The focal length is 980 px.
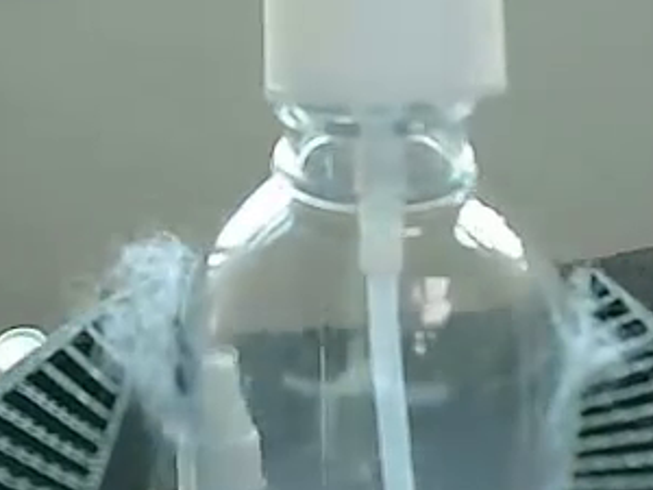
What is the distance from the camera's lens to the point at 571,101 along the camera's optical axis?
484mm

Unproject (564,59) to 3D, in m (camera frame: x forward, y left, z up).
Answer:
(0.473, -0.113, 0.088)

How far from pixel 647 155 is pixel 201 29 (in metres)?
0.229

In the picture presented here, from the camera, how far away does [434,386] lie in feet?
0.340

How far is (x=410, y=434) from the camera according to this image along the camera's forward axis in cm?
10.5

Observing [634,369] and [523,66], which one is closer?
[634,369]

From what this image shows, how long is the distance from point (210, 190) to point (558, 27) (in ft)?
0.599

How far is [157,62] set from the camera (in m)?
0.447

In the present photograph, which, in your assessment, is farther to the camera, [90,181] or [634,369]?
[90,181]

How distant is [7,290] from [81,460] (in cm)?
41.9

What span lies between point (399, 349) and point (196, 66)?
36.7 centimetres

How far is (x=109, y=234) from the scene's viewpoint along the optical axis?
1.593ft

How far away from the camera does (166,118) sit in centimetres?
46.1

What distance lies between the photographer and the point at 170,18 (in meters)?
0.438

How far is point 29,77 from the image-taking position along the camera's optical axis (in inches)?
17.39

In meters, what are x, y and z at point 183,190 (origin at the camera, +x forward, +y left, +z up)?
(0.480, 0.070, 0.026)

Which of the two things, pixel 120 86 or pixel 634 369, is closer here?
pixel 634 369

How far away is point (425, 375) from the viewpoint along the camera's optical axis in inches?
4.06

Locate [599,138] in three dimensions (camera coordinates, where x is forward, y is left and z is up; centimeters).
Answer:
(49.5, -13.3, 5.3)

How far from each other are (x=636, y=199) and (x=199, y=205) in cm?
22.0

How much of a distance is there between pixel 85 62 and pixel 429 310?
0.372 meters
